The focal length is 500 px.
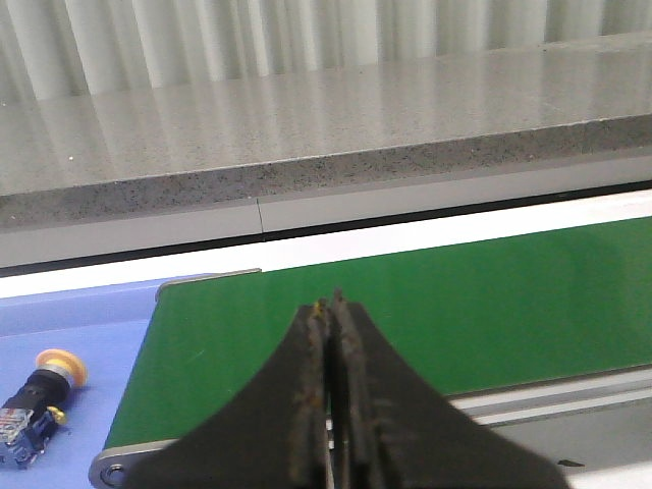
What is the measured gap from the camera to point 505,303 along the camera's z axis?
32.2cm

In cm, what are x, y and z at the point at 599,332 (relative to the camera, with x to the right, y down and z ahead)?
(15.5, 6.3, 28.7)

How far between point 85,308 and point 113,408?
0.385ft

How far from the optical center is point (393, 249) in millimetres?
525

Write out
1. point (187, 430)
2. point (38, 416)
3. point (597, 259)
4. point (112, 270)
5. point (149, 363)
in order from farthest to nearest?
1. point (112, 270)
2. point (597, 259)
3. point (38, 416)
4. point (149, 363)
5. point (187, 430)

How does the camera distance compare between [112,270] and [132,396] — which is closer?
[132,396]

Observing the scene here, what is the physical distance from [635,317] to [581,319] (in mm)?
31

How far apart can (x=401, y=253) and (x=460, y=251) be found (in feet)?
0.147

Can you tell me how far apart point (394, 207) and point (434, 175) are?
0.189 ft

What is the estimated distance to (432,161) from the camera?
21.77 inches

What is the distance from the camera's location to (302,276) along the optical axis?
0.371 metres

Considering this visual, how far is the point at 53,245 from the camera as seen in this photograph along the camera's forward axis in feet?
1.775

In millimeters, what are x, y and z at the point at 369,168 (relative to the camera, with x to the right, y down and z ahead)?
(47, -58, 547)

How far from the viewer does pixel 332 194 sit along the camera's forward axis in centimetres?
55.9

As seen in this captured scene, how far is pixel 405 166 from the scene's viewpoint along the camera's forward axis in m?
0.552

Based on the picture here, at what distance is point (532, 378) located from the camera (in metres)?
0.261

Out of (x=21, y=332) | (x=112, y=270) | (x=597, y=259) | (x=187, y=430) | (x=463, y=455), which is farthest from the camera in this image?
(x=112, y=270)

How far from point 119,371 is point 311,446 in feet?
1.220

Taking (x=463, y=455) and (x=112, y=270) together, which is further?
(x=112, y=270)

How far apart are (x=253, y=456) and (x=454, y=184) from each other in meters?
0.545

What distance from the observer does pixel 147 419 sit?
261 mm

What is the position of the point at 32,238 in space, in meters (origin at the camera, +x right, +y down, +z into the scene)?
(-0.312, 0.018, 0.534)

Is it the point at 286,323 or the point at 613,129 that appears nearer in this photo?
the point at 286,323
